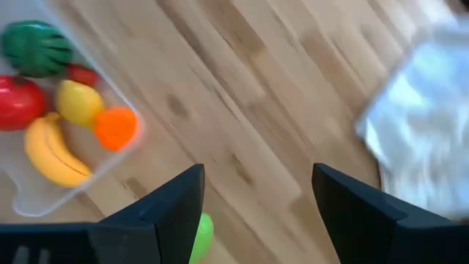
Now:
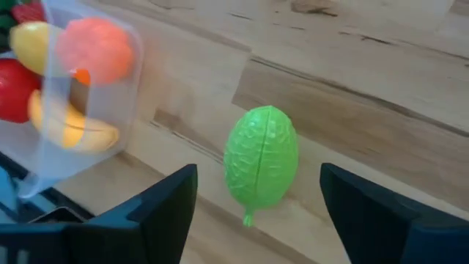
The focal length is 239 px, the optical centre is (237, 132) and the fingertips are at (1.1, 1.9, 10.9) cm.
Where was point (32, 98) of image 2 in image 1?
[36, 122]
